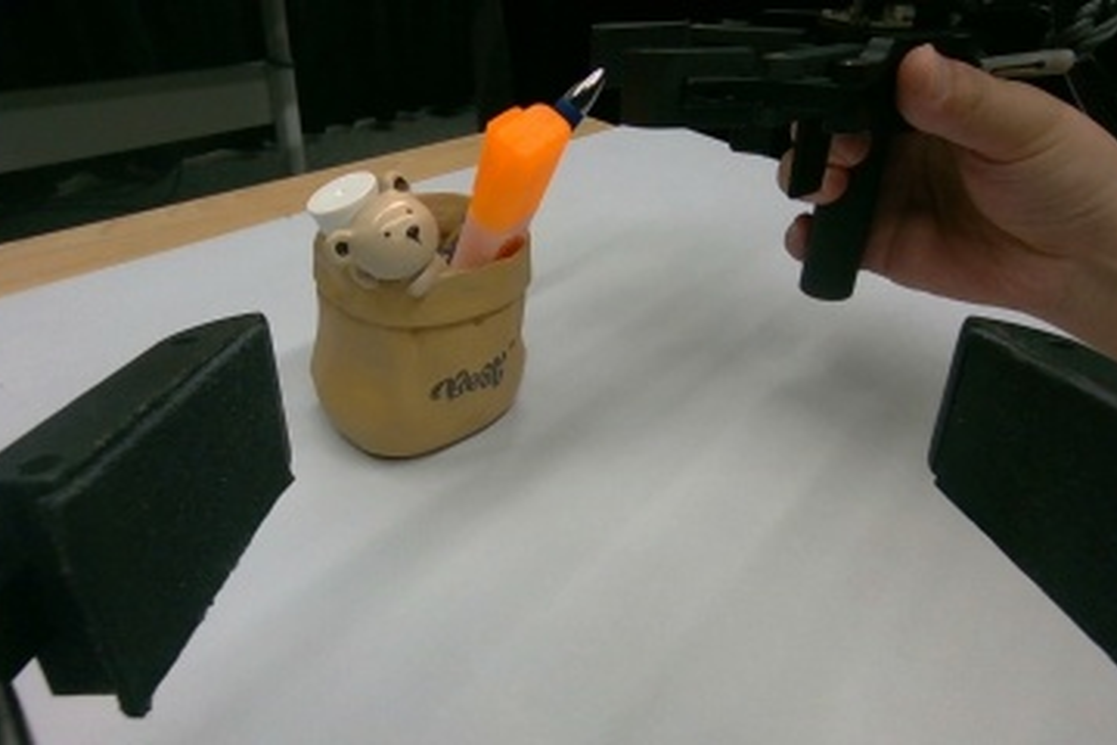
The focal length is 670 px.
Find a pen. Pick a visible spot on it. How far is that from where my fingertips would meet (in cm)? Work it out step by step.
Where the fingertips would meet: pixel (622, 410), depth: about 11.2 cm
Pen: pixel (525, 131), depth: about 19.8 cm
Ahead = object depth - fingertip depth = 19.8 - 11.2 = 8.6 cm
Right of the fingertips: about -2.0 cm
Down from the fingertips: about -7.7 cm
Total distance = sqrt(ahead^2 + right^2 + down^2) = sqrt(8.6^2 + (-2.0)^2 + (-7.7)^2) = 11.7 cm
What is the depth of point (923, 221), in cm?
27.1
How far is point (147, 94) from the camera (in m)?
1.469
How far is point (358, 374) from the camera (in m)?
0.240
